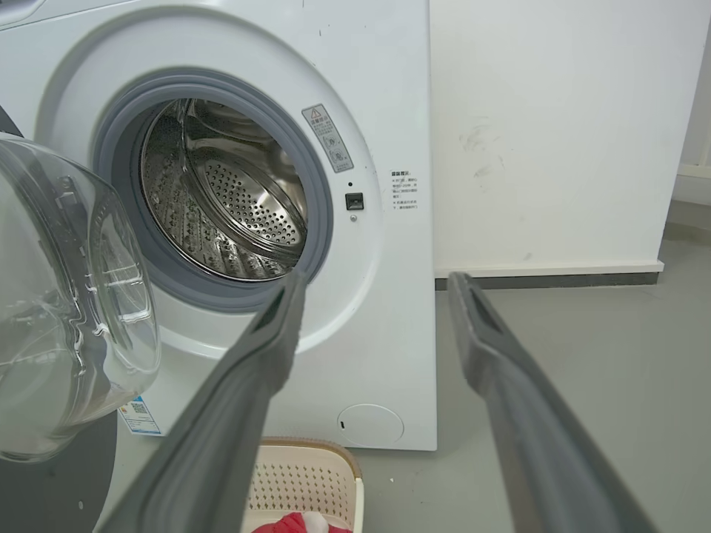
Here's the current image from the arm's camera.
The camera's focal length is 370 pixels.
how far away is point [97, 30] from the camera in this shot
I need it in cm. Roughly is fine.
41 cm

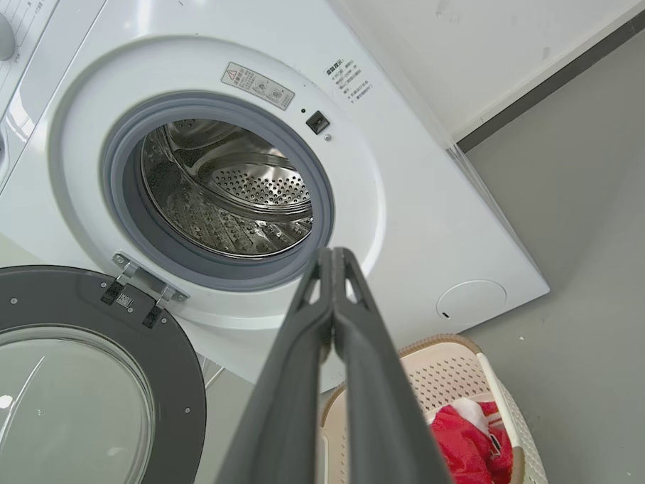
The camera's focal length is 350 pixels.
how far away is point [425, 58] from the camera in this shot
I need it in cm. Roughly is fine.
90 cm

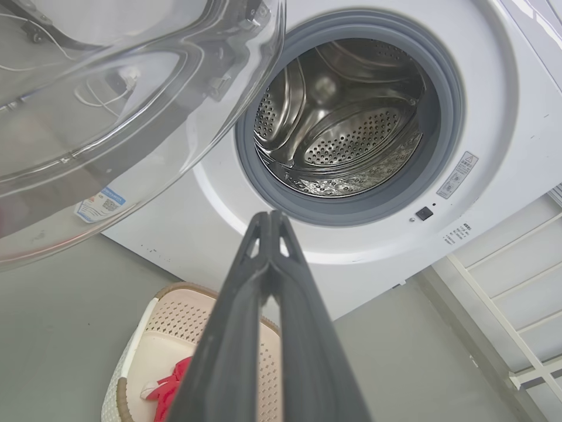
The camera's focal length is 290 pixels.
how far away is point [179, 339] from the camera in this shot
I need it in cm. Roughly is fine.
57 cm

